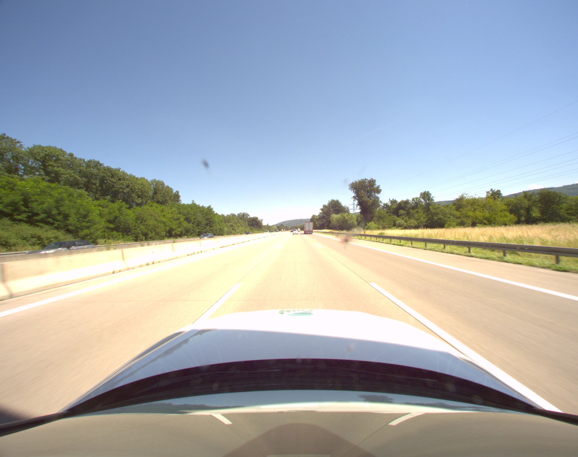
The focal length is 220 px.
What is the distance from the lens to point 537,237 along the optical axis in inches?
524

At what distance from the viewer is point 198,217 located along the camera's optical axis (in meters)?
63.5

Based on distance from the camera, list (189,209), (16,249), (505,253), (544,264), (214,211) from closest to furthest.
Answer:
(544,264) < (505,253) < (16,249) < (189,209) < (214,211)

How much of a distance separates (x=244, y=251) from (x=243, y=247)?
3388mm

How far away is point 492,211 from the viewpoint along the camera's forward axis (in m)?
45.9

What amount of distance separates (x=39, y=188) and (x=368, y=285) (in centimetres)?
4581

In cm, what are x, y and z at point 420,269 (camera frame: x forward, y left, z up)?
(779, -458, -150)

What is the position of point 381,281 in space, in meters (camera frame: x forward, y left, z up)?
(6.16, -2.53, -1.52)

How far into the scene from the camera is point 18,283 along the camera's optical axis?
538 centimetres

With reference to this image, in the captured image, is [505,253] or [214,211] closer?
[505,253]

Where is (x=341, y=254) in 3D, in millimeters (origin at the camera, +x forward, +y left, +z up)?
(12503, -2794, -1582)

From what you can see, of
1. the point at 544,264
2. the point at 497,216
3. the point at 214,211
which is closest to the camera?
the point at 544,264

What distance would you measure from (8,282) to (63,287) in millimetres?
983

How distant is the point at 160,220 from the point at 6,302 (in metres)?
46.3

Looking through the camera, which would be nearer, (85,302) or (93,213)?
(85,302)

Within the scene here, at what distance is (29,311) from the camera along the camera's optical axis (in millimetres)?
4206

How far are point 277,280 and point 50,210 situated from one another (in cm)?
4004

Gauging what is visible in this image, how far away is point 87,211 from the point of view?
3129 centimetres

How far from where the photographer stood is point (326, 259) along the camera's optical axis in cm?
1074

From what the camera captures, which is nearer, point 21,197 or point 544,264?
point 544,264

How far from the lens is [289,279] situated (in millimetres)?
6548

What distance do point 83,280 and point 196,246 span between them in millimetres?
8222

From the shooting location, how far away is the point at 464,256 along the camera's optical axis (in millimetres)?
11143
